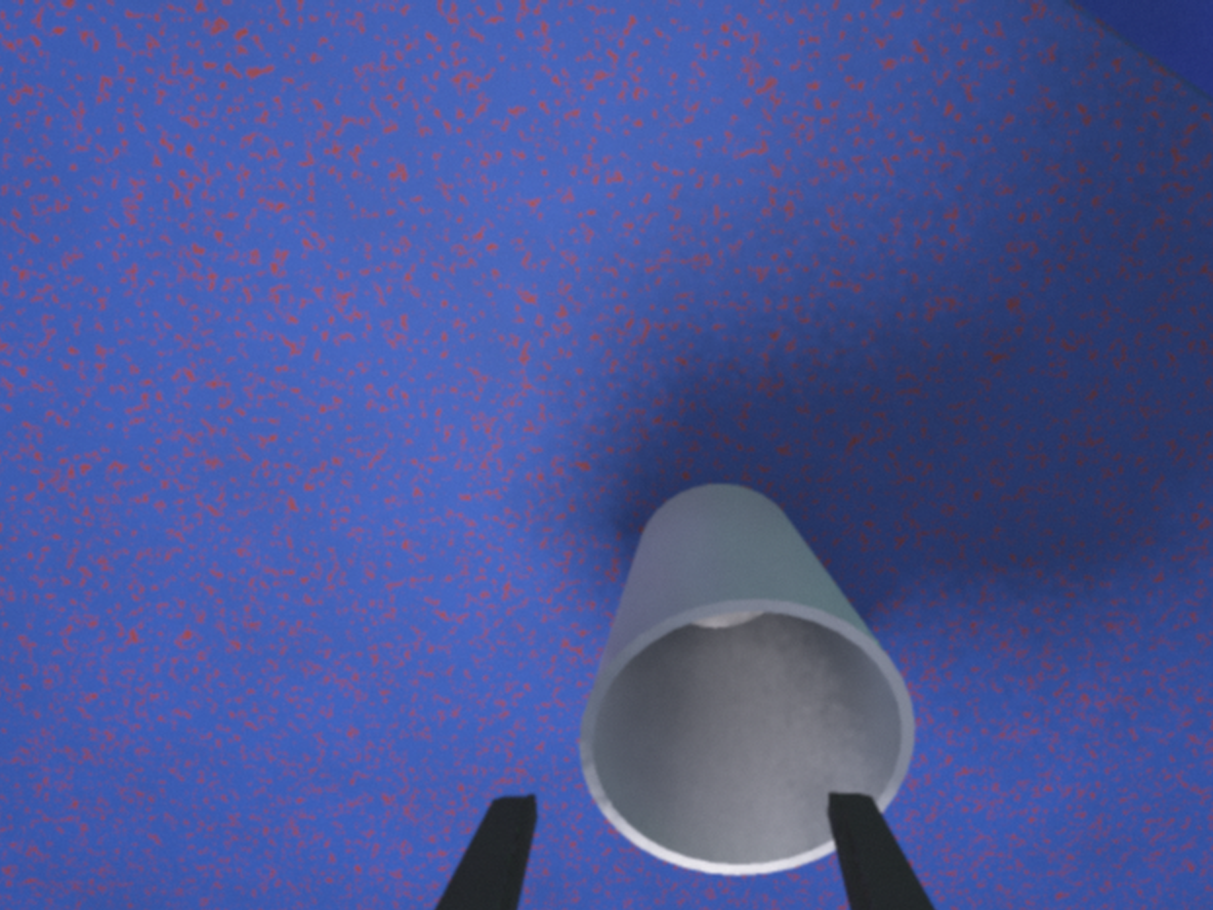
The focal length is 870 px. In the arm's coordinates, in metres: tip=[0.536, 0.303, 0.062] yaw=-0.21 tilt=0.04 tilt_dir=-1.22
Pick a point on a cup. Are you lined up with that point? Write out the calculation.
Cup: pixel (737, 694)
Where the gripper would land: (671, 553)
Error right in the image ≈ 0.019 m
Error up in the image ≈ -0.033 m
Image right, in the arm's axes = (cos(yaw), sin(yaw)) = (cos(-0.21), sin(-0.21)) = (0.978, -0.208)
Image up, in the arm's axes = (-sin(yaw), cos(yaw)) = (0.208, 0.978)
Move = error right × image right + error up × image up = 0.019 × (0.978, -0.208) + (-0.033) × (0.208, 0.978) = (0.012, -0.036) m
New position = tip + move = (0.536, 0.303) + (0.012, -0.036) = (0.548, 0.267) m
Length of the move = √(0.012² + (-0.036)²) = 0.038 m
Lined up (within 0.02 m)? 0.038 ≥ 0.02, so no
